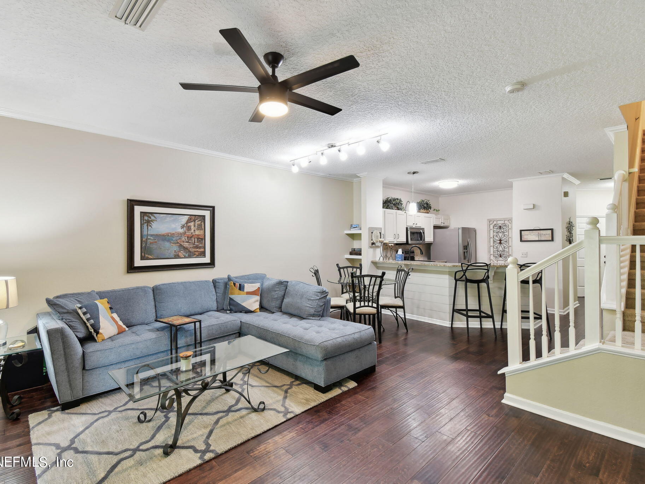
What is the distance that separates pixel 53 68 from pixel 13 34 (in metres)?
0.39

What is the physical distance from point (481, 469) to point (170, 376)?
218cm

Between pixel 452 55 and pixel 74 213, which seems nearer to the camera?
pixel 452 55

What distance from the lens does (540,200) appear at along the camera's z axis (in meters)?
6.36

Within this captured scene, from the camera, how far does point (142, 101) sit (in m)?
2.91

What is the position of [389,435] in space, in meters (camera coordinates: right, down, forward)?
(0.48, 1.39, 2.30)

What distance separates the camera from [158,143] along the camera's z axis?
4.04 metres

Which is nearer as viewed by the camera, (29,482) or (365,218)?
(29,482)

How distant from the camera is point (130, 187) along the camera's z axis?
12.6 ft

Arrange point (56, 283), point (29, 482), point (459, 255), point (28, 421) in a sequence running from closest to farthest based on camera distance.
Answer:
point (29, 482) < point (28, 421) < point (56, 283) < point (459, 255)

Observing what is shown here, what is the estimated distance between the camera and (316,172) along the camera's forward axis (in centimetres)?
591

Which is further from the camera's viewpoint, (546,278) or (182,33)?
(546,278)

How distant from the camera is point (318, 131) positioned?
379cm

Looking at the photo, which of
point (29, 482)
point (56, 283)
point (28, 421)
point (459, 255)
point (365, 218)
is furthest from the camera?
point (459, 255)

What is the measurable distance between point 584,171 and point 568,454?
5.72m

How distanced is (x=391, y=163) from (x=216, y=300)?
3.54 metres

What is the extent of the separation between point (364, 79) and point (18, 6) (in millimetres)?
2232

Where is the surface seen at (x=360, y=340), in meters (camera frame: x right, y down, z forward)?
(0.38, 1.00, 3.23)

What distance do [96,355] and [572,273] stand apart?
4105 millimetres

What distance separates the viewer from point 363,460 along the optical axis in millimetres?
2039

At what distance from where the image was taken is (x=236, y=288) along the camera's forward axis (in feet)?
14.3

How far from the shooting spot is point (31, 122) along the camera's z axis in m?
3.18

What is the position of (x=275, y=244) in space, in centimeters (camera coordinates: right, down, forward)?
(-81, 4, 537)
